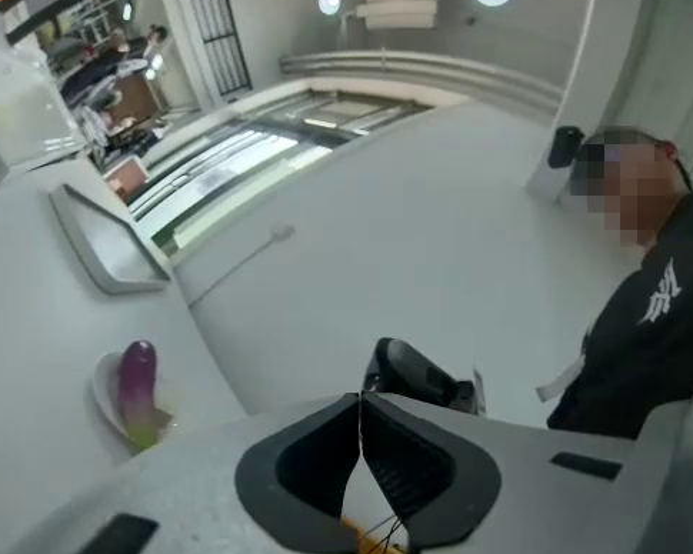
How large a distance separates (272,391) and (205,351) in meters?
0.246

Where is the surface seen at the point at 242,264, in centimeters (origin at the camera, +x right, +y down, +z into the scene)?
(-46.0, -5.6, 90.3)

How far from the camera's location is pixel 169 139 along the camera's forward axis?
2.771 m

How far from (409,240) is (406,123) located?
1.451 meters

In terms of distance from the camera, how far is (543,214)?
0.952 m

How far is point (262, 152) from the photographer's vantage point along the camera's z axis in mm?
2267

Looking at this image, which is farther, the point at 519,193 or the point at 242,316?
the point at 519,193

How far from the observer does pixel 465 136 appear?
150.1 cm

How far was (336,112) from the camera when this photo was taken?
3323mm

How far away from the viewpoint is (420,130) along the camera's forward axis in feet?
5.133

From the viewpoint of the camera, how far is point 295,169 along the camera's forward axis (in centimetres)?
190.1

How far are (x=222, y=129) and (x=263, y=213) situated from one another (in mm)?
3479

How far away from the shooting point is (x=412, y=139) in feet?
4.828

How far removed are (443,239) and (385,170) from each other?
61.2 centimetres

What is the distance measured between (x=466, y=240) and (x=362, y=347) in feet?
2.154

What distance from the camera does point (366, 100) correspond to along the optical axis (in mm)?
3498

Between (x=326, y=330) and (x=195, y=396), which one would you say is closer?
(x=195, y=396)

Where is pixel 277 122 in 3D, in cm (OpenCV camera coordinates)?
(-96.1, -218.6, 262.0)

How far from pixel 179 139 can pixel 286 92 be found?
2359 millimetres

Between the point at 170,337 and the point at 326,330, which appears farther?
the point at 326,330

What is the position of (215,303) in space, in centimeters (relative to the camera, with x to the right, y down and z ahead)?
(-53.9, 10.5, 80.6)

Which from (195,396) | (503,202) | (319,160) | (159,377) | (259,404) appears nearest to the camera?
(159,377)

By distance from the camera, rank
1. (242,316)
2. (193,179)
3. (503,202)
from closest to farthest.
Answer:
(242,316) → (503,202) → (193,179)
